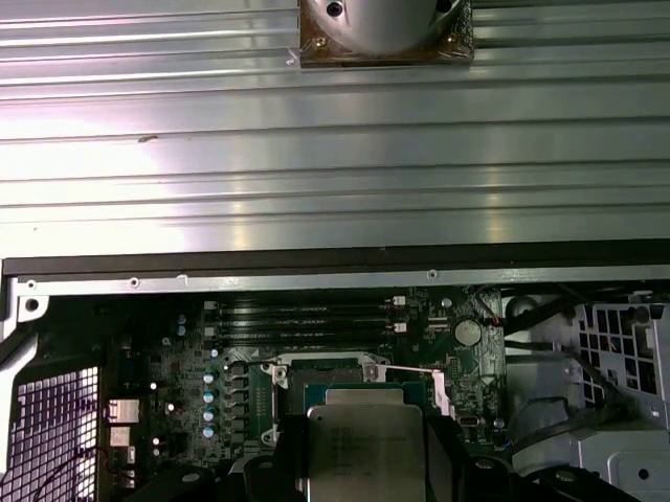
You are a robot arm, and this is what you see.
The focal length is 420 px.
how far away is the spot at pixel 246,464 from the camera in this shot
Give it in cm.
Around 11.0 cm

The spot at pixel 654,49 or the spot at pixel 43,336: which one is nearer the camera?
The spot at pixel 43,336

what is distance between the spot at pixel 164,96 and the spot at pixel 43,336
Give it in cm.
Around 26.5 cm

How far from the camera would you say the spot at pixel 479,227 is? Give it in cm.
Around 37.0 cm

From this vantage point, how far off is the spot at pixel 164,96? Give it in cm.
Around 39.3 cm

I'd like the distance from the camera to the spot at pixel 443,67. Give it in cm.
Around 38.3 cm

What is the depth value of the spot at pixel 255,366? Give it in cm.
Around 33.2 cm

